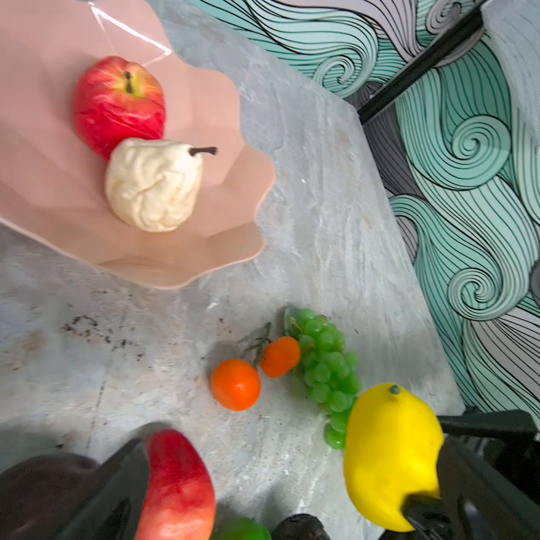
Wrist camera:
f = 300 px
### Should a hand pushing the lemon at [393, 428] toward the gripper rest on its right side, camera's view?
yes

### If a robot told to pick up whichever of the red apple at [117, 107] or the lemon is on the right grabbed the wrong one, which did it grab?
the red apple

### If a scanner read this picture from top to bottom, which of the red apple or the lemon would get scanned first?
the red apple

### Ranked by vertical place in the image, with rank 1 nearest the top edge, which of the red apple or the lemon has the lower-numbered rank?
the red apple

### From the camera's view, which side of the gripper, right or left, is the same side the red apple is on?
left

